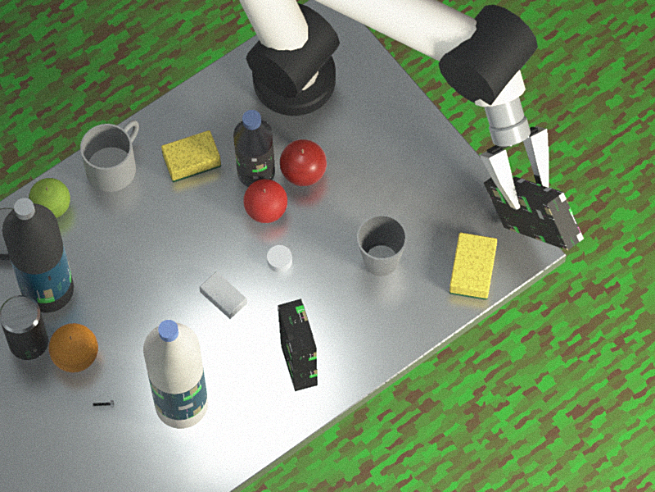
depth difference (the spot at pixel (628,219) farther than the spot at pixel (244,382)):
1.10 metres
Euclidean the block at (223,295)–the bottle at (38,255):
0.34 metres
the sponge at (191,156) distance to camera:
3.98 metres
dist the sponge at (191,156) to the spot at pixel (289,251):
0.24 metres
true distance the spot at pixel (241,140) to the spot at pixel (539,219):
0.51 metres
the bottle at (38,255) depth:
3.70 metres
